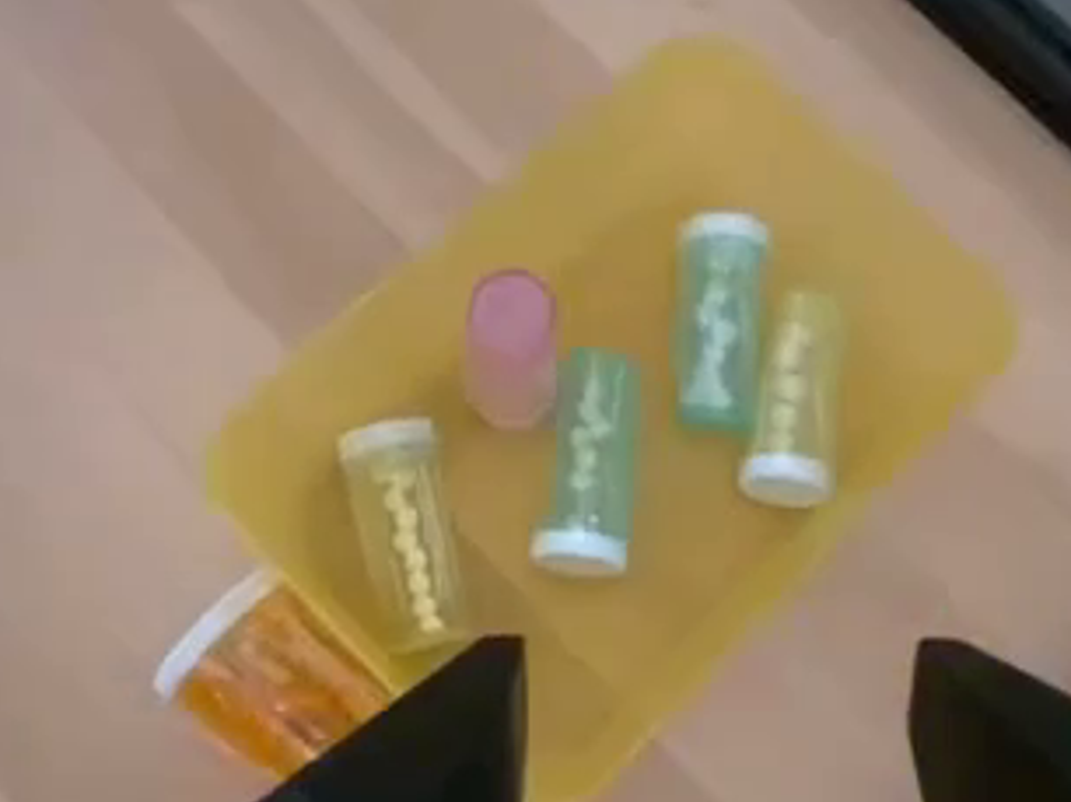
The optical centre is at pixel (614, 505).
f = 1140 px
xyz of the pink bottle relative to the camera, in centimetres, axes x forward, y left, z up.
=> [28.4, 2.3, 4.8]
